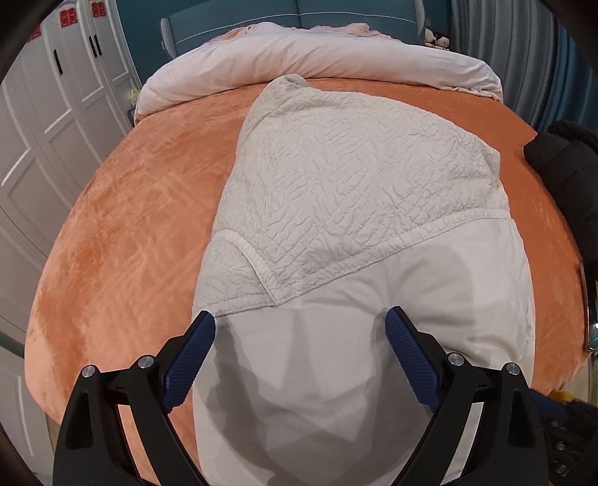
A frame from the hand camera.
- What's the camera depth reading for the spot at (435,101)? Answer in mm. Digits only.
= 534
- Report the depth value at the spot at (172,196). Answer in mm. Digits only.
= 354
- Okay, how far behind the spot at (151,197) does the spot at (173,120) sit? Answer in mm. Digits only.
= 245
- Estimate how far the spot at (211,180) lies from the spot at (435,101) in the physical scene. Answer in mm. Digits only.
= 706
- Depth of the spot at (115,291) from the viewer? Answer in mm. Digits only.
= 255
